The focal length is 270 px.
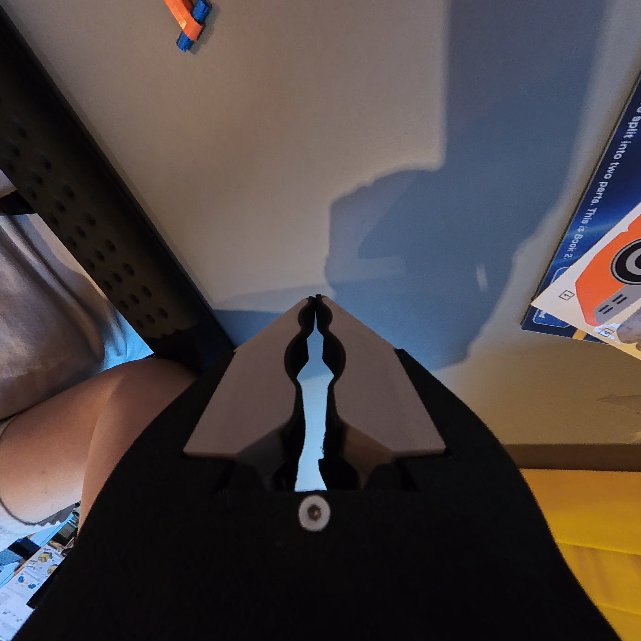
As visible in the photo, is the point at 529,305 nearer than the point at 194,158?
Yes

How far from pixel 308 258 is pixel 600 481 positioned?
234 mm

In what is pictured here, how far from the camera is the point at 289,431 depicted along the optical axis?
0.231 feet

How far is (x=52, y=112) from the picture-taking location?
7.17 inches

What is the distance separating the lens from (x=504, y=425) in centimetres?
19.3

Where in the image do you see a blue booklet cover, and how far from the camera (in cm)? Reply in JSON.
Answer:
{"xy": [615, 184], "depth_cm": 11.2}

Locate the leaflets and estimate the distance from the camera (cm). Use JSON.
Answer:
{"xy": [23, 575], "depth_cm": 153.0}

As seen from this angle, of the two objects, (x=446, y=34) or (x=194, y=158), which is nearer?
(x=446, y=34)

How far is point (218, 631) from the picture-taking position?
0.123 feet

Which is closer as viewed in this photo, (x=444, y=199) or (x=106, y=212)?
(x=444, y=199)

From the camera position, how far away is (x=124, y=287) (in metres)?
0.238

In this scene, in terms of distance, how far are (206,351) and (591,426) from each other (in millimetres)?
283

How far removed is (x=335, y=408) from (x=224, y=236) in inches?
6.60

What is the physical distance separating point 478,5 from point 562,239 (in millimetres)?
99

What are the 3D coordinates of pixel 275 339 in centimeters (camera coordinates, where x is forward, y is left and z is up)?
(10.2, 1.7, -0.7)

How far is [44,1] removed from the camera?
0.522ft

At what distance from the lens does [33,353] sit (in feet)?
0.807

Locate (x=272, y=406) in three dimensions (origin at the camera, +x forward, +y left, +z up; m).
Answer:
(0.075, 0.013, -0.024)

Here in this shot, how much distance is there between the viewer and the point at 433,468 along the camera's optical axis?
0.061 metres
